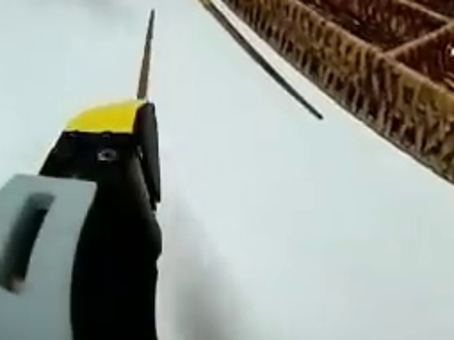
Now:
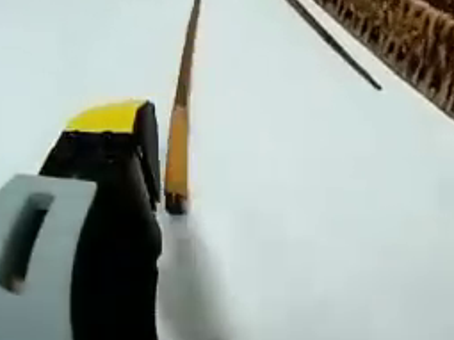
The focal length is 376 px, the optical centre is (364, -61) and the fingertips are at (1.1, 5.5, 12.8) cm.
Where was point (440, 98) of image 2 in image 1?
[378, 124]
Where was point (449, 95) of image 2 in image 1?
[386, 121]
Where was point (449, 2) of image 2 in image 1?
[386, 30]
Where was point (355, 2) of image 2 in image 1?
[295, 36]
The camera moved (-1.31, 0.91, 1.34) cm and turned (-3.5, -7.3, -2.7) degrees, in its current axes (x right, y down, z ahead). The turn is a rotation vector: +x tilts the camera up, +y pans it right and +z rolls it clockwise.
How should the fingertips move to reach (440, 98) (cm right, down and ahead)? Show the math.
In image 1: (378, 124)
Lens distortion: too large to triangulate
Estimated depth ≈ 19.5 cm
Right of the camera ≈ 4.3 cm
Down from the camera ≈ 9.0 cm
Offset = (right, down, depth) − fingertips = (4.3, 9.0, 19.5) − (1.1, 5.5, 12.8) = (3.2, 3.5, 6.7) cm
Between the fingers? no
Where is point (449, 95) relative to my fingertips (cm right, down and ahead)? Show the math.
In image 1: (386, 121)
Lens distortion: too large to triangulate
Estimated depth ≈ 19.1 cm
Right of the camera ≈ 4.7 cm
Down from the camera ≈ 8.6 cm
Offset = (right, down, depth) − fingertips = (4.7, 8.6, 19.1) − (1.1, 5.5, 12.8) = (3.6, 3.1, 6.3) cm
Between the fingers? no
